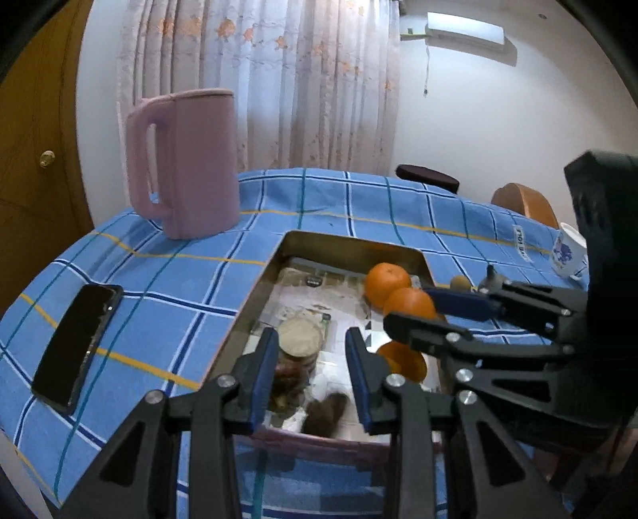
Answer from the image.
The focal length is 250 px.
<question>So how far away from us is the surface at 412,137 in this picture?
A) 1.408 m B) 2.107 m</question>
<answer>B</answer>
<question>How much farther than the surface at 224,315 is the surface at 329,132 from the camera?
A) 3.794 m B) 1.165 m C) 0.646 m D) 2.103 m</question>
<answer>B</answer>
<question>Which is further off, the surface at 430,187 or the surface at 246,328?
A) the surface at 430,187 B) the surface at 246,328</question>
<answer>A</answer>
